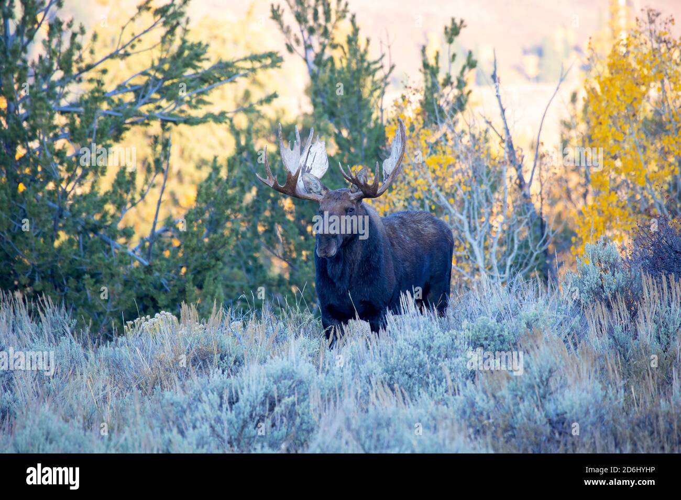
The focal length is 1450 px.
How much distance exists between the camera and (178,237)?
76.7ft

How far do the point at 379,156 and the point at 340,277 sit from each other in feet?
43.1

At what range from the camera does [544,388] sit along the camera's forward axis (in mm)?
8992

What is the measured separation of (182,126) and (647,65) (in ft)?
83.5

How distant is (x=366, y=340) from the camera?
12531mm

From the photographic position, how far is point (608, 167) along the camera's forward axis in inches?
851

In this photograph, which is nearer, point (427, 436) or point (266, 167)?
point (427, 436)

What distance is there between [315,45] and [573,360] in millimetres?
21314

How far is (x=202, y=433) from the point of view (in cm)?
867

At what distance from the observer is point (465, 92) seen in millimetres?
27187

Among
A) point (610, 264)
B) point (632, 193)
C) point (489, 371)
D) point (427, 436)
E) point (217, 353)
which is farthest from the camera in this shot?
point (632, 193)

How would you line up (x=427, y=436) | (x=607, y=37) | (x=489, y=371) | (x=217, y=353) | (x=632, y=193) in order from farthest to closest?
1. (x=607, y=37)
2. (x=632, y=193)
3. (x=217, y=353)
4. (x=489, y=371)
5. (x=427, y=436)

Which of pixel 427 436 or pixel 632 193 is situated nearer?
pixel 427 436

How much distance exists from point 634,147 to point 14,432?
1474 cm

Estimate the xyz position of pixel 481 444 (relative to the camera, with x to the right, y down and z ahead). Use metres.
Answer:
(0.81, 1.12, 8.31)

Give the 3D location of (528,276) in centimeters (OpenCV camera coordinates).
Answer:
(325, 46, 2517)

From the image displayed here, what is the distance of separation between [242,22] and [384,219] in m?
37.6

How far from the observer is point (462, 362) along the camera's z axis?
34.3 ft

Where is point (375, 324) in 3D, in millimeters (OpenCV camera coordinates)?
(334, 705, 13742)

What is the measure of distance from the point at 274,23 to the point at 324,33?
3.95 metres

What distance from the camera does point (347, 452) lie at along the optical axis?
8086mm

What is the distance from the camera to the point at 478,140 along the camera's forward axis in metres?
22.3

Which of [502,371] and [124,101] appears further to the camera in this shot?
[124,101]
